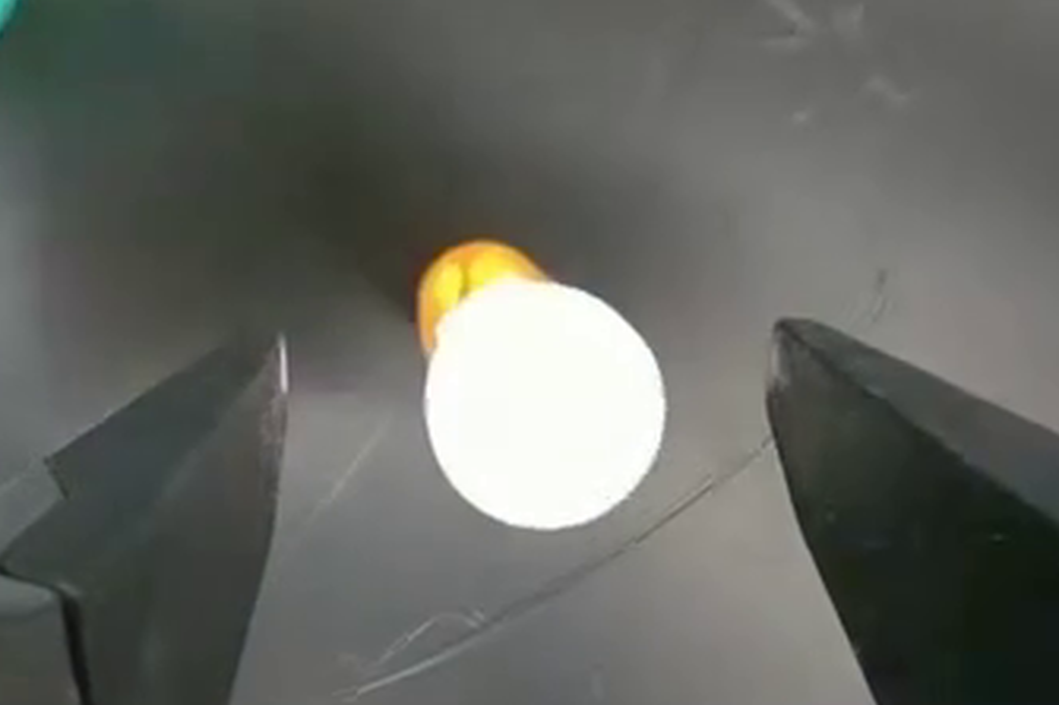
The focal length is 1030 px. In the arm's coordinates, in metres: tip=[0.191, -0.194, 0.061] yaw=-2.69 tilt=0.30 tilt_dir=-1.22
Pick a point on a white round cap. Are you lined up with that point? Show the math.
White round cap: at (545, 409)
Where the gripper would land: (533, 349)
Gap right in the picture ≈ 0.002 m
Gap up in the picture ≈ -0.008 m
Picture right, in the arm's axes = (cos(yaw), sin(yaw)) = (cos(-2.69), sin(-2.69)) = (-0.900, -0.436)
Picture up, in the arm's axes = (-sin(yaw), cos(yaw)) = (0.436, -0.900)
Move = gap right × picture right + gap up × picture up = 0.002 × (-0.900, -0.436) + (-0.008) × (0.436, -0.900) = (-0.005, 0.006) m
Target = tip + move = (0.191, -0.194) + (-0.005, 0.006) = (0.186, -0.188) m
Length of the move = √((-0.005)² + 0.006²) = 0.008 m
Lined up (within 0.02 m)? 0.008 < 0.02, so yes
